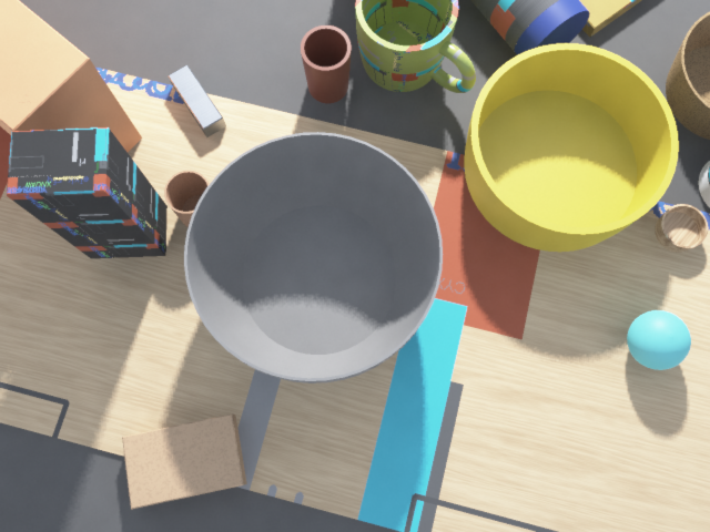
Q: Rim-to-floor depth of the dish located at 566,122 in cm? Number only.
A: 5.3
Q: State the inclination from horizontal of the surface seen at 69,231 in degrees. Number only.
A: 90
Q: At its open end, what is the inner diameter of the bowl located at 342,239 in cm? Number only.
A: 15.4
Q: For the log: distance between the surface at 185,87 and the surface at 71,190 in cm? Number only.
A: 17.5
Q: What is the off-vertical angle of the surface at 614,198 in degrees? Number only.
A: 90
